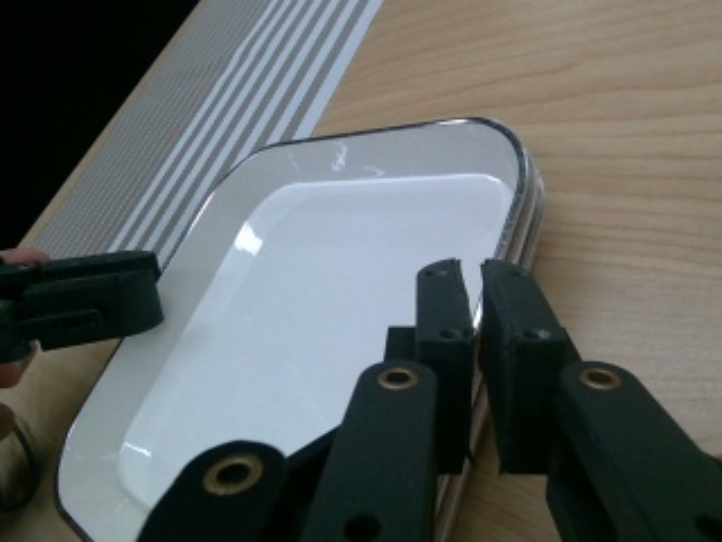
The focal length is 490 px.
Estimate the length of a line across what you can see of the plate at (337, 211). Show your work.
Actual size ≈ 18.6 cm
Edges: (57, 485), (495, 122)
Size in pixels = √((495 - 57)² + (485 - 122)²) = 569 px
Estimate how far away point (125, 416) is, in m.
0.188
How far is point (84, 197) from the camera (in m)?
0.396
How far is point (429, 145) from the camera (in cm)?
16.8
